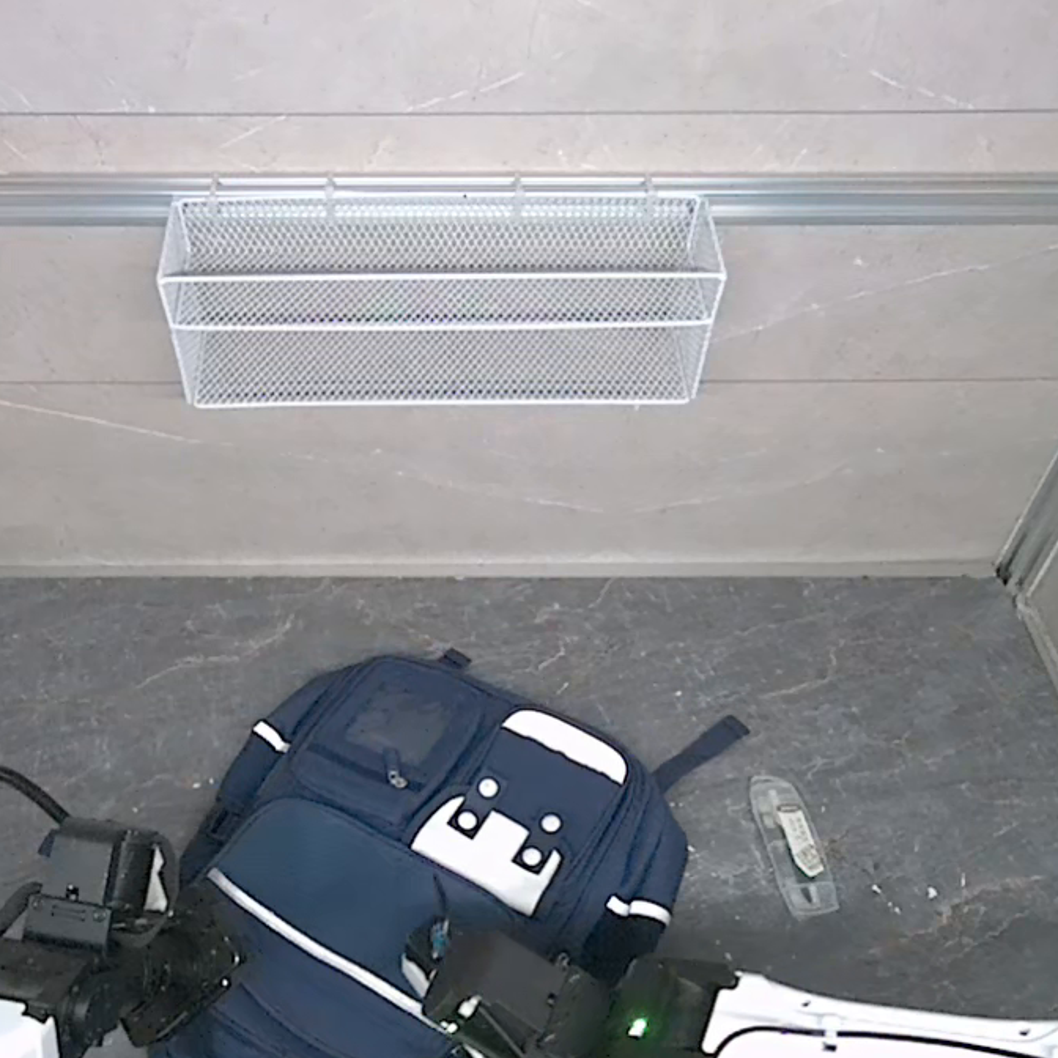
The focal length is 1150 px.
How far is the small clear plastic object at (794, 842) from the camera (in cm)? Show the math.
Edges: (758, 771), (829, 913)
Real size ~ 14.2 cm
Apparent size = sqrt((829 - 758)**2 + (913 - 771)**2) = 159 px
Distance = focal length * real size / apparent size = 1150 * 14.2 / 159 = 102.7 cm
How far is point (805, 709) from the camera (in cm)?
112.4
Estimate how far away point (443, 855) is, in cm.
91.1
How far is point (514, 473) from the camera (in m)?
1.168
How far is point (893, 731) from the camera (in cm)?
111.0
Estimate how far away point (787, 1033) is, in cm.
51.2
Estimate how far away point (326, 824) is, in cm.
92.4
